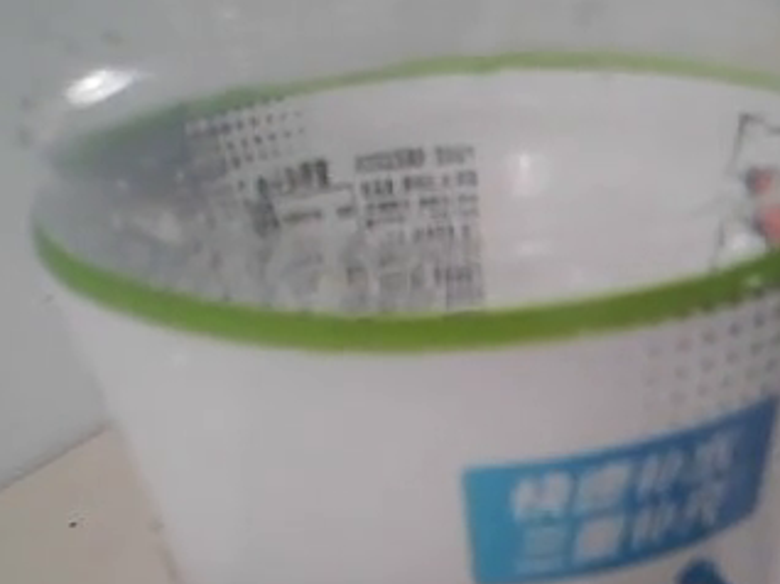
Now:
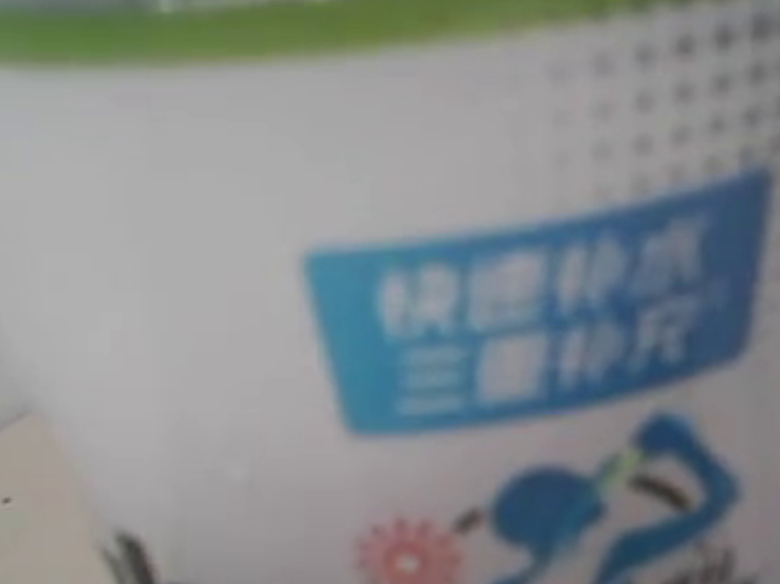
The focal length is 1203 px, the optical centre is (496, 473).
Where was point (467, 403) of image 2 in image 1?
[565, 562]
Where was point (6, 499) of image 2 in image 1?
[26, 542]
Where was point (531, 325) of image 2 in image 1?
[616, 508]
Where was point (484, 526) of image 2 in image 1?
out of view
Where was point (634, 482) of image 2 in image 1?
out of view
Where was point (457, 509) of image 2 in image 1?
out of view
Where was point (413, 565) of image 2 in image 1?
out of view
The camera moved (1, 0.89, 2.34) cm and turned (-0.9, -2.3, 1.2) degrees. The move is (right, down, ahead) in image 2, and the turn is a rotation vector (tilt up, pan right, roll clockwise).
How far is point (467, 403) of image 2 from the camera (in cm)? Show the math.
Same point in image 1: (565, 562)
Lens distortion: small
Without the rotation = (565, 562) rotated by (0.9, 2.3, -1.2) degrees = (615, 541)
Disparity in x = 615 - 467 = 148 px
Pixels from centre = 615 - 496 = 119 px
Depth = (focal length × move right - pixels from centre × move ahead) / disparity = (1203 × 1 - 119 × 2.34) / 148 = (1203 - 278.46) / 148 = 924.54 / 148 = 6.2 cm
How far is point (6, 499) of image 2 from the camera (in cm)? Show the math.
Same point in image 1: (26, 542)
Lens distortion: small
Without the rotation = (26, 542) rotated by (0.9, 2.3, -1.2) degrees = (83, 531)
Disparity in x = 83 - 6 = 77 px
Pixels from centre = 83 - 496 = -413 px
Depth = (focal length × move right - pixels from centre × move ahead) / disparity = (1203 × 1 - (-413) × 2.34) / 77 = (1203 - (-966.42)) / 77 = 2169.42 / 77 = 28.2 cm
